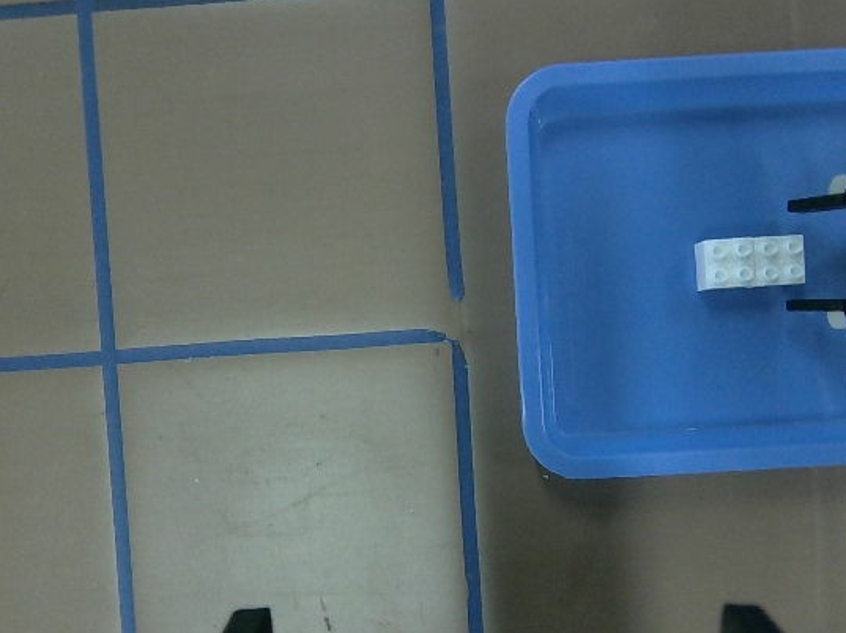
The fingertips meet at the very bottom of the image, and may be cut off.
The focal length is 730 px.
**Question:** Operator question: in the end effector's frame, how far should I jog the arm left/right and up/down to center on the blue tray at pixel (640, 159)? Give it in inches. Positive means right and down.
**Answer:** [4.8, -6.0]

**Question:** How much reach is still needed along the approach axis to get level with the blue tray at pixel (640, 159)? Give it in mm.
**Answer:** 351

